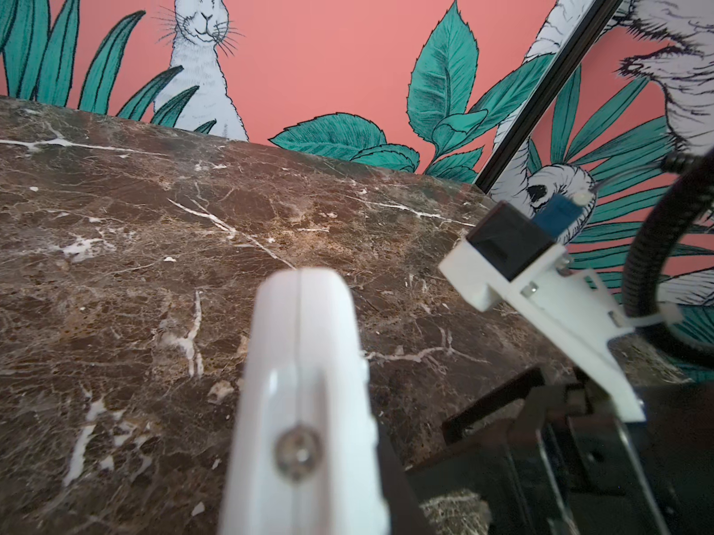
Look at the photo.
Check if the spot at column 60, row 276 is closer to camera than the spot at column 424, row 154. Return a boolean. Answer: true
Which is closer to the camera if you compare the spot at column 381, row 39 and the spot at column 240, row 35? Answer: Should be the spot at column 240, row 35.
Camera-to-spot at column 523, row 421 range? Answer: Depth: 4.3 inches.
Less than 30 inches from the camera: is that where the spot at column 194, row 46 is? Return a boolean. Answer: true
